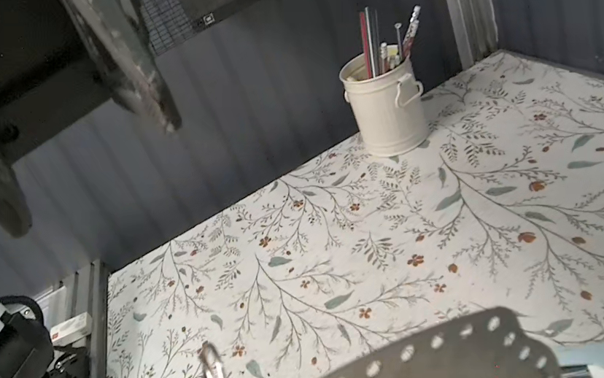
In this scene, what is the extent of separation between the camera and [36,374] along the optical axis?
0.461m

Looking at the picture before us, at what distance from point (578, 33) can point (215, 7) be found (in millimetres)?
493

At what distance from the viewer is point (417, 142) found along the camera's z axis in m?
0.704

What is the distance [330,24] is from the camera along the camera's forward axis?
0.778 meters

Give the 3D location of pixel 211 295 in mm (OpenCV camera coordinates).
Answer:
(-120, 125, 618)

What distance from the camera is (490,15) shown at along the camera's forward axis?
0.843 metres

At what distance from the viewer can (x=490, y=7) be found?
0.838 m

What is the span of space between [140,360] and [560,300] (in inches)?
17.33

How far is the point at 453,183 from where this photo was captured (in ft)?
2.024

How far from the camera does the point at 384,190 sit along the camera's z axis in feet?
2.162

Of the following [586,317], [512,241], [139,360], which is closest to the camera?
[586,317]

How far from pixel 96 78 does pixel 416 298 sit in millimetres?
405

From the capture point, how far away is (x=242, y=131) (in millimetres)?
789

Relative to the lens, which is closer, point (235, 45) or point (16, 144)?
point (16, 144)

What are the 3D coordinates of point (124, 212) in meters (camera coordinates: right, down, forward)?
(-0.294, 0.035, 0.768)

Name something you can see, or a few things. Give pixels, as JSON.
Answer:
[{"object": "small metal ring", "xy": [214, 375]}]

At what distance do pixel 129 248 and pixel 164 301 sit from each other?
18.9cm

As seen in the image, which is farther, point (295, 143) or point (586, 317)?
point (295, 143)
